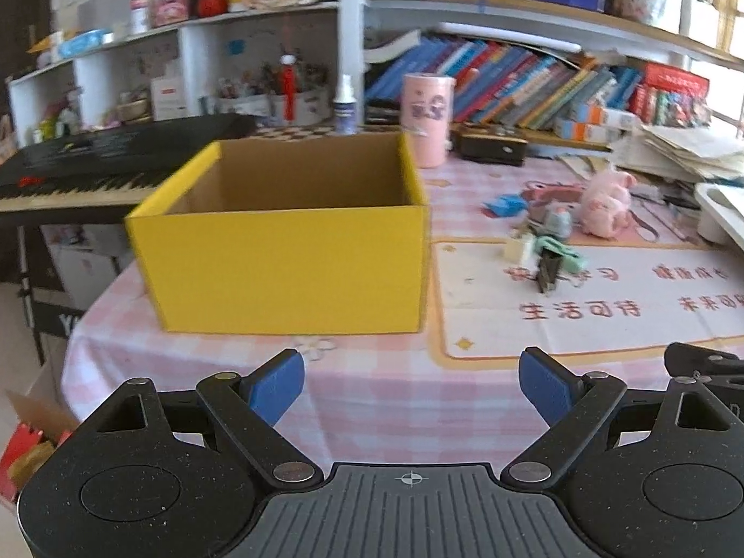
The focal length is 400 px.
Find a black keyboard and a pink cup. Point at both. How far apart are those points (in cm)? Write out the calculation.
Black keyboard: at (86, 177), depth: about 61.3 cm
Pink cup: at (428, 95), depth: about 61.3 cm
Offset in the image plane: about 70.3 cm
Depth offset = 61.3 - 61.3 = 0.0 cm
Straight-line distance = sqrt(offset in the image plane^2 + depth offset^2) = sqrt(70.3^2 + 0.0^2) = 70.3 cm
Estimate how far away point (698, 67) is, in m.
0.83
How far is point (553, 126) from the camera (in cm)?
81.5
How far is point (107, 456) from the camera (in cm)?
5.2
